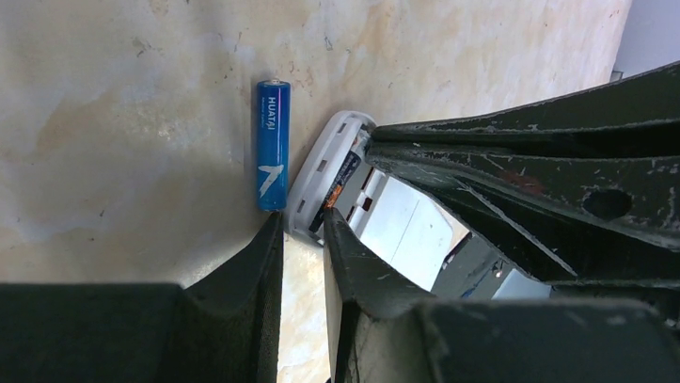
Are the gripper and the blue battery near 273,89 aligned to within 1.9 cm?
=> nope
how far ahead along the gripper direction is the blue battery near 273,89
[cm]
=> 1.6 cm
